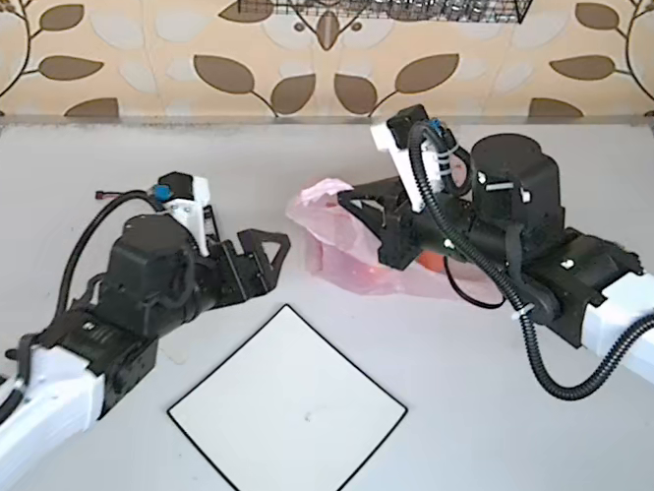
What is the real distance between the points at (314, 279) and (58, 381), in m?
0.515
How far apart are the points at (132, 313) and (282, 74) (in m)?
0.656
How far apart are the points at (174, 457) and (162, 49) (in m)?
0.617
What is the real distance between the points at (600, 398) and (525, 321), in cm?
7.8
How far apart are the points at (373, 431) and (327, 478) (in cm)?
8.1
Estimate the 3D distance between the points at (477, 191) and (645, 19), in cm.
68.4
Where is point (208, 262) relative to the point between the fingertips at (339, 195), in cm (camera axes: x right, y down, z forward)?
-13.4, 6.7, -3.1
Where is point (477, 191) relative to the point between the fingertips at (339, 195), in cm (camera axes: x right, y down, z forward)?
10.3, -0.3, -15.4
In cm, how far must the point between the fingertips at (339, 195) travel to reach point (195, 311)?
19.2
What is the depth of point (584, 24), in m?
1.117
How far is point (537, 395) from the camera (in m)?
0.554
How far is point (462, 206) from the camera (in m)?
0.664
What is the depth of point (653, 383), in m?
0.532
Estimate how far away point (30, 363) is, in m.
0.566
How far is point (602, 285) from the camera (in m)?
0.561
